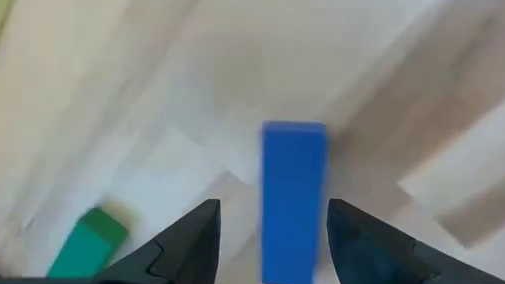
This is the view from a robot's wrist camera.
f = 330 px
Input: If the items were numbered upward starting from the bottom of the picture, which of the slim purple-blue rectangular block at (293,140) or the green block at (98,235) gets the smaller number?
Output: the green block
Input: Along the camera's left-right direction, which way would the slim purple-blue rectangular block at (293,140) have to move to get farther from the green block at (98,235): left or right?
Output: right
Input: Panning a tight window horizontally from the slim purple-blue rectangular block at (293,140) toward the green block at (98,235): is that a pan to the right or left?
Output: left
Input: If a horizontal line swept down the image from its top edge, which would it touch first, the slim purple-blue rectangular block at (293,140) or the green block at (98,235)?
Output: the slim purple-blue rectangular block
